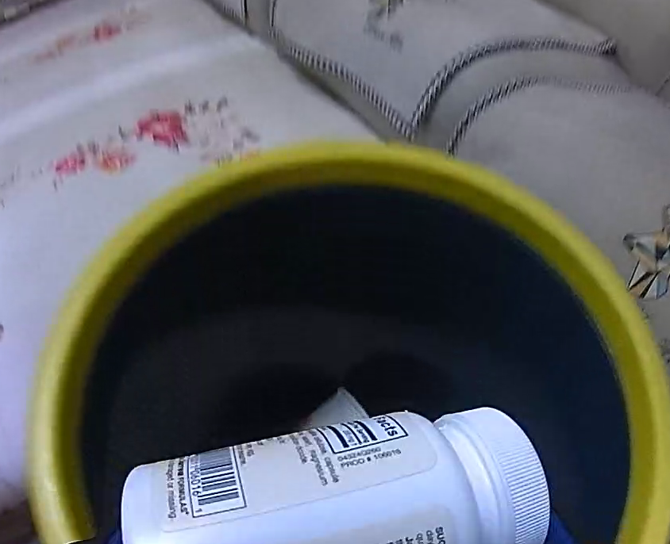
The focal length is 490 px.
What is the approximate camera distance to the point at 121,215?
0.817 metres

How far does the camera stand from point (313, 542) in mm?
72

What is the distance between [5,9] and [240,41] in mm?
1280

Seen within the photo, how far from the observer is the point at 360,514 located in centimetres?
7.6

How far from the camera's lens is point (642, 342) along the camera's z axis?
0.164m

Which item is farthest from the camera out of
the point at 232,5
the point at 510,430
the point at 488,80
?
the point at 232,5

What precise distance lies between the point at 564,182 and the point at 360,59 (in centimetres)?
46.5

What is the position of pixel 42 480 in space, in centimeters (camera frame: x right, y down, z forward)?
(-8.7, 5.8, 11.5)

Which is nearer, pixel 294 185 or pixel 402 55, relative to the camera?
pixel 294 185

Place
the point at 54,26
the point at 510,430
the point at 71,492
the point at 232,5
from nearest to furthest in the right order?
the point at 510,430, the point at 71,492, the point at 232,5, the point at 54,26

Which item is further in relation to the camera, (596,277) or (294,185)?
(294,185)

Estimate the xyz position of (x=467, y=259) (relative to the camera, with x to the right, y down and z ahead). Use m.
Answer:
(0.063, -0.007, 0.228)

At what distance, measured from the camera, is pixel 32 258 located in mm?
748

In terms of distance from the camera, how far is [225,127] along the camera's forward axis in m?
0.988

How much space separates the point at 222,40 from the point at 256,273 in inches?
49.97

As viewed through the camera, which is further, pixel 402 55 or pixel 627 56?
pixel 627 56

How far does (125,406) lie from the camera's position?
0.174 m

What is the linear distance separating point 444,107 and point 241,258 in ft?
2.048

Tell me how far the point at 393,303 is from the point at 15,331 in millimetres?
669

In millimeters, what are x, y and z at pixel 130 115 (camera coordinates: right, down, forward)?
(-461, -378, 1020)

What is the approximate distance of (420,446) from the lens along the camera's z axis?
0.087 m

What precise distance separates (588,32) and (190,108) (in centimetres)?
91.2

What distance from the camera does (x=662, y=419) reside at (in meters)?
0.145
